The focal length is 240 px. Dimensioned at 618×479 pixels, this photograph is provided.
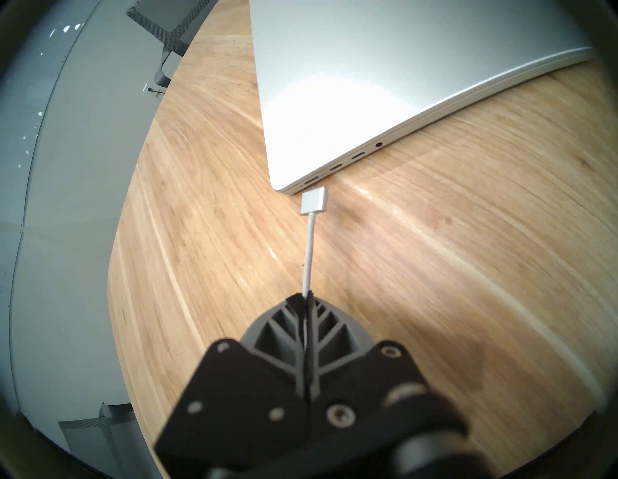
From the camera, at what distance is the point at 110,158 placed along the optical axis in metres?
1.764

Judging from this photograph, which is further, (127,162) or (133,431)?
(127,162)

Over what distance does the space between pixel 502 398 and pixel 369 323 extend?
0.235 feet

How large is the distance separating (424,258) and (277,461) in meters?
0.102

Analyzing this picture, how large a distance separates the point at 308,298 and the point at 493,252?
0.087 meters

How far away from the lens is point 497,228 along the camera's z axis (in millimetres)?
94

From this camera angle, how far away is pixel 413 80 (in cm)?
11.0

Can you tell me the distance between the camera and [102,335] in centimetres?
151.7

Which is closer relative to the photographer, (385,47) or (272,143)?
(385,47)

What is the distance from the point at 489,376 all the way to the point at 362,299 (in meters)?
0.070

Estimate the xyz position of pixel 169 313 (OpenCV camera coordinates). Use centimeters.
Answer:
(-16.6, 9.1, 26.5)

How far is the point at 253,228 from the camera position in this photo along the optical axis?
18.9cm

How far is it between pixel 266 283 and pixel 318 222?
0.062 meters

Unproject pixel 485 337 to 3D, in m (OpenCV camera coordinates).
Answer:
(0.078, 0.044, 0.091)

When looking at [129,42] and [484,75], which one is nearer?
[484,75]

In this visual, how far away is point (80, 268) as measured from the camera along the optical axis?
5.805 ft

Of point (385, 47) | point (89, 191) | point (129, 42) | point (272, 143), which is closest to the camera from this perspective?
point (385, 47)

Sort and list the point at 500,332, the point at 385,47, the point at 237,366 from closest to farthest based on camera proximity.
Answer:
the point at 237,366, the point at 500,332, the point at 385,47

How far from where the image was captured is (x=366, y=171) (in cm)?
13.7

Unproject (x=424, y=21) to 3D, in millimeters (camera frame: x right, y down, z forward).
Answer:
(67, -124, 108)

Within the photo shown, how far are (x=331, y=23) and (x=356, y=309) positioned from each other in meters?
0.198

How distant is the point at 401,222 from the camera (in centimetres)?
12.1

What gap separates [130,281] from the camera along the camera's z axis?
1.232 ft
